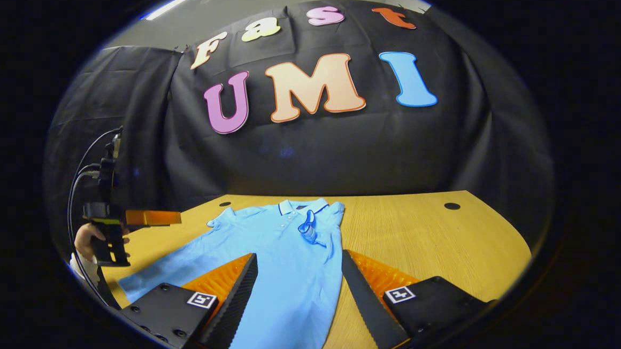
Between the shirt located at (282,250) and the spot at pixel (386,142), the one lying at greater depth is the spot at pixel (386,142).
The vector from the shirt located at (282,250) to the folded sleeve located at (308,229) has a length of 8 cm.
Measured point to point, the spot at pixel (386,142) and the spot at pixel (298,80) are 42 cm apart.
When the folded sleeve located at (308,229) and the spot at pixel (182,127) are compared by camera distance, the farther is the spot at pixel (182,127).
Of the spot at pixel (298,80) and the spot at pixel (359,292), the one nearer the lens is the spot at pixel (359,292).
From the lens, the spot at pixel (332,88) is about 56 cm away.
